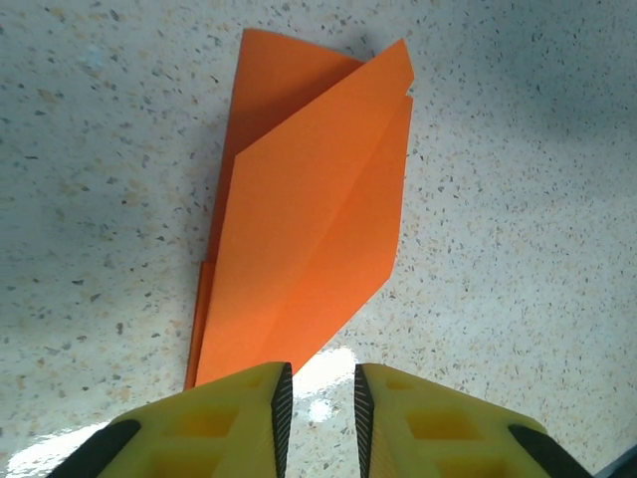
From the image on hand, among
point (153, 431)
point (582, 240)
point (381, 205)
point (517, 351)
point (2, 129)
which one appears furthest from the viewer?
point (582, 240)

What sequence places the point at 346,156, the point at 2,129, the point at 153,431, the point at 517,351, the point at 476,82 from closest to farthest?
the point at 153,431, the point at 2,129, the point at 346,156, the point at 476,82, the point at 517,351

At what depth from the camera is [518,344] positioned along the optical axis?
25.0 cm

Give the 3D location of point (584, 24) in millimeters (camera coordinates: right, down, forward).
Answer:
(191, -153, 275)

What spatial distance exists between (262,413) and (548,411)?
28.0 centimetres

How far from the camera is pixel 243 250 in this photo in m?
0.146

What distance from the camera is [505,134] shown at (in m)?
0.238

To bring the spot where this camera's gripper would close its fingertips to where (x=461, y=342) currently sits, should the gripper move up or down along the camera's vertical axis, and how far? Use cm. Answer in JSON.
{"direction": "down", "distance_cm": 2.6}

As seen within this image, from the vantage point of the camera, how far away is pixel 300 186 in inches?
6.07

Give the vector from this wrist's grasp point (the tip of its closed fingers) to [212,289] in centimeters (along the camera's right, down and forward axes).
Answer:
(-4.0, -1.5, 5.0)

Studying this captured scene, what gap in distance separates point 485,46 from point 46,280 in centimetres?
24.9

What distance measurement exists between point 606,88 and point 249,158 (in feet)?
0.979

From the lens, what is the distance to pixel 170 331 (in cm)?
15.0

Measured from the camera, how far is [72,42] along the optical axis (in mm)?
132

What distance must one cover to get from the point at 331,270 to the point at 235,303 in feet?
0.167

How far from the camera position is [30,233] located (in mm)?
128

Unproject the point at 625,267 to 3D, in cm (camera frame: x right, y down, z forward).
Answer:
(25.0, 2.4, 31.2)

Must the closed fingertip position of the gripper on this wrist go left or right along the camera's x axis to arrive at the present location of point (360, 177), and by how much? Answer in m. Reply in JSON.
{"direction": "right", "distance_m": 0.019}

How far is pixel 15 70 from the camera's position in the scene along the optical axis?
12.5cm

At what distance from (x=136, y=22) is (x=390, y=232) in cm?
13.9

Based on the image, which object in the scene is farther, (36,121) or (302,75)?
(302,75)

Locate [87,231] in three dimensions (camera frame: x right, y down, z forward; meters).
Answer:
(-0.082, -0.002, 0.136)

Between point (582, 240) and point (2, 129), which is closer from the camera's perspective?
point (2, 129)

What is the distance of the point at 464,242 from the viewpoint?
0.224 meters

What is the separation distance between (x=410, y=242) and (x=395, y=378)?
133 mm

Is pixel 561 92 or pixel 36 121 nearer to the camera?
pixel 36 121

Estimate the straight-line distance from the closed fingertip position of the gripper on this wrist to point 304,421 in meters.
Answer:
0.099
